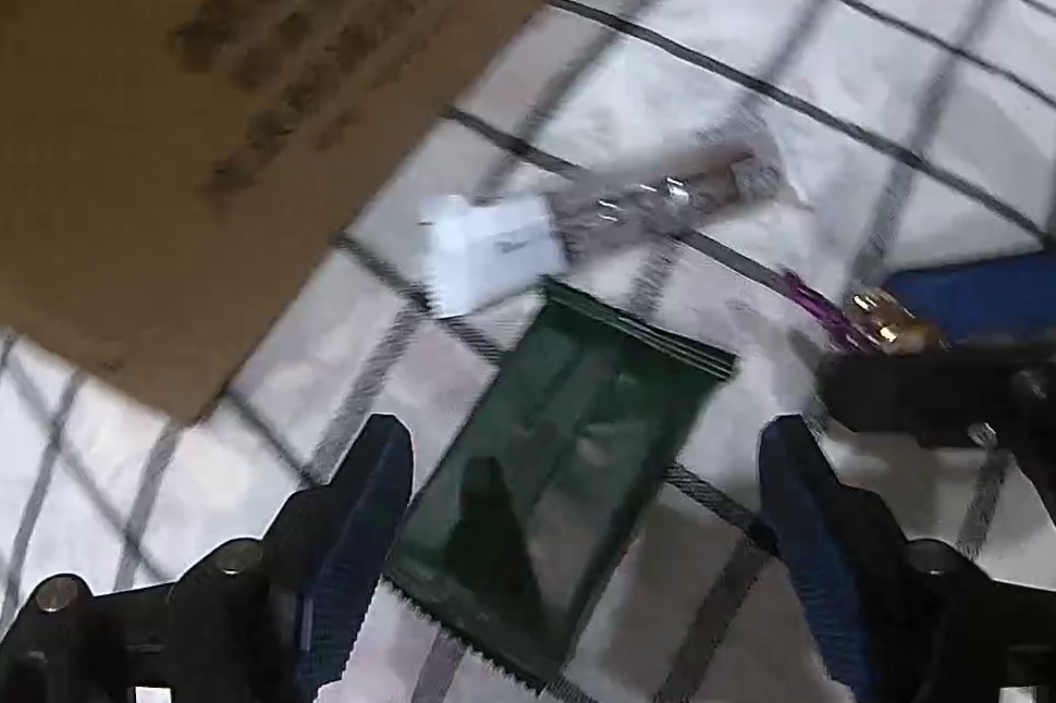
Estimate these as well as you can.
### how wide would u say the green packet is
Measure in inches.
1.8 inches.

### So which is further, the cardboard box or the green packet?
The green packet.

